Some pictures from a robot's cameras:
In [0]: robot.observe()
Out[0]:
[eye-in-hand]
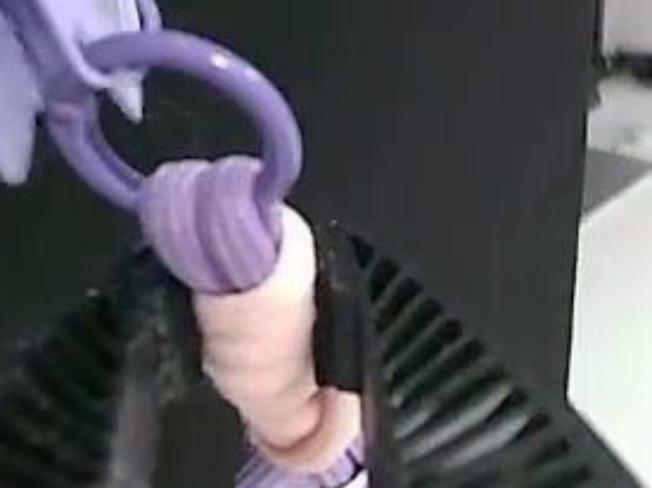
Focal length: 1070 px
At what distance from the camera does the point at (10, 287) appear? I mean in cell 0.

Approximately 30.7 cm.

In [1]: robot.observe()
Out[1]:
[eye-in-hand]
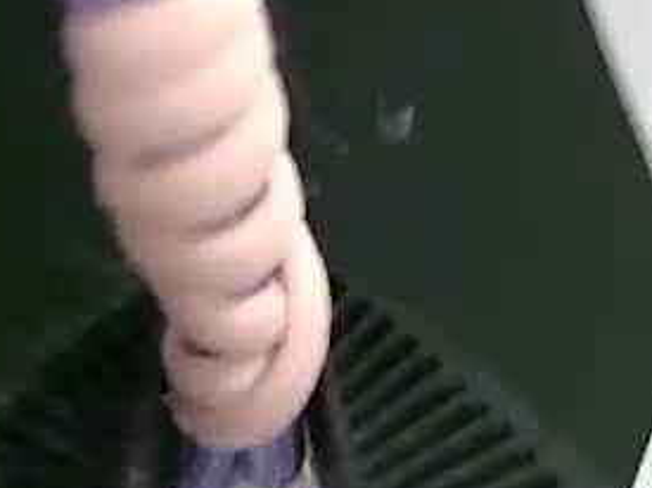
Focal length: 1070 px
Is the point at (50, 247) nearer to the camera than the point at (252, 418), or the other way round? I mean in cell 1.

Looks like the point at (252, 418).

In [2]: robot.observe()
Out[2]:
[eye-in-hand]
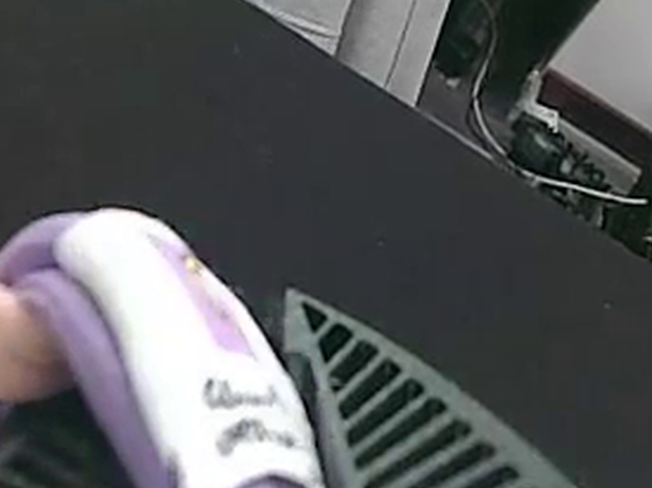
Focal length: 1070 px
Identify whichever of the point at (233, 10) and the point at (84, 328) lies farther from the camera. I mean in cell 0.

The point at (233, 10) is the farther one.

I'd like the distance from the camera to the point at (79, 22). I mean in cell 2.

Roughly 52.3 cm.

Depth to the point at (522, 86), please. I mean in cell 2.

189.6 cm.

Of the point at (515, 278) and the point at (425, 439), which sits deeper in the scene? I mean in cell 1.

The point at (515, 278) is more distant.

